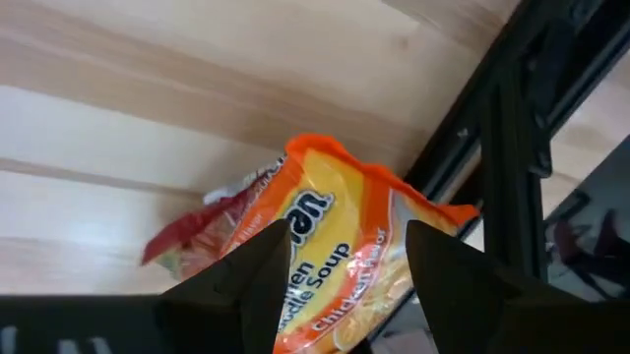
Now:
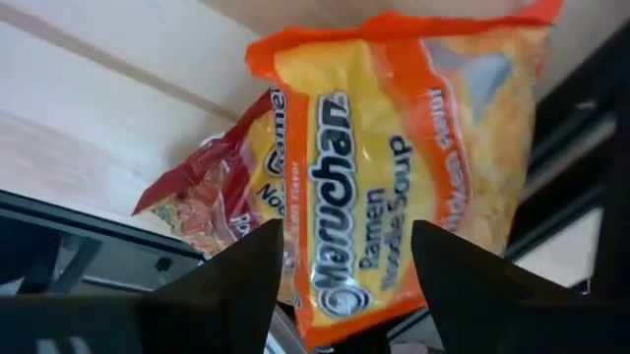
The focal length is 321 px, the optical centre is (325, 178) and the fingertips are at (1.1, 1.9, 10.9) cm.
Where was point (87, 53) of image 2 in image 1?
[70, 177]
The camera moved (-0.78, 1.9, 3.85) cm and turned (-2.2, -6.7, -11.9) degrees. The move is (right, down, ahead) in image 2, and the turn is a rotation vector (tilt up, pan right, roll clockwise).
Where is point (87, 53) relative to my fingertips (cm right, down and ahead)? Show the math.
Same point in image 1: (70, 177)
Lens distortion: small
Corrected for the turn = (70, 177) rotated by (2.2, 6.7, 11.9) degrees = (132, 120)
Disparity in y = 120 − 53 = 67 px
Pixels from centre = 120 − 178 = -58 px
Depth = (focal length × move down − pixels from centre × move ahead) / disparity = (321 × 1.9 − (-58) × 3.85) / 67 = (609.9 − (-223.3)) / 67 = 833.2 / 67 = 12.4 cm
Right of the camera ≈ -9.4 cm
Down from the camera ≈ -4.9 cm
Offset = (right, down, depth) − fingertips = (-9.4, -4.9, 12.4) − (1.1, 1.9, 10.9) = (-10.5, -6.8, 1.5) cm
Would closing now pinch that exact spot? no
